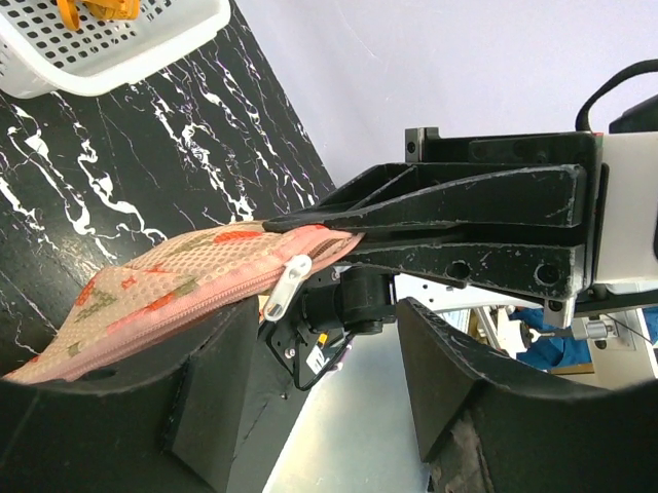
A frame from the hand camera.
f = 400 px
* **the point at (226, 92) z distance from camera:** 565 millimeters
* **the point at (640, 162) z distance from camera:** 144 millimeters
* **the point at (470, 88) z distance from camera:** 639 millimeters
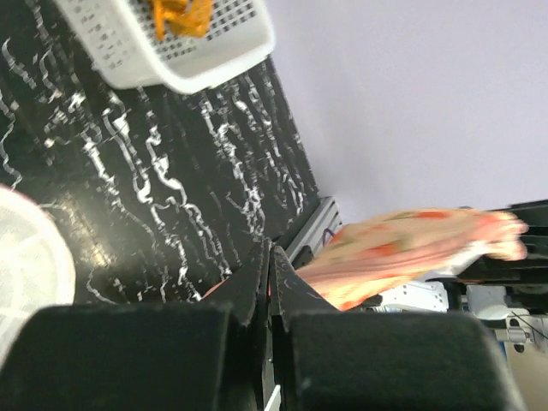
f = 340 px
* **the point at (375, 60) z distance from camera:** 658 millimeters
* **the point at (324, 95) z distance from camera:** 725 millimeters
* **the point at (14, 392) z distance from camera:** 30 millimeters
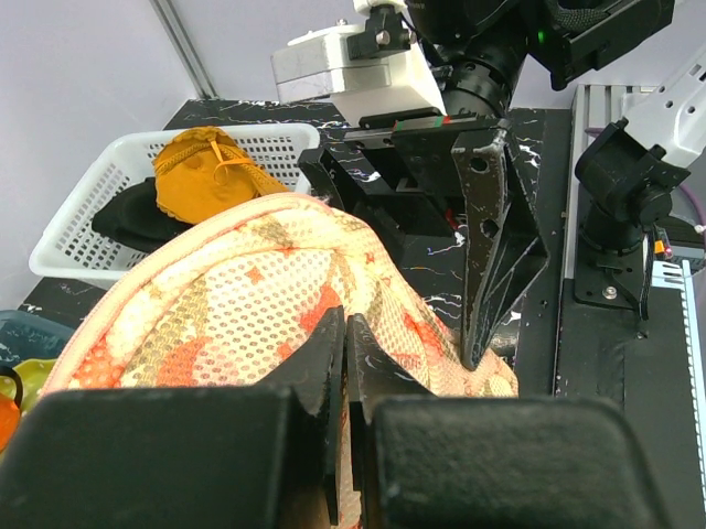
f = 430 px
* **the point at (607, 323) z distance from camera:** 458 millimeters
* **the point at (38, 225) z distance from camera:** 654 millimeters
* **the point at (678, 158) z distance from camera:** 382 millimeters
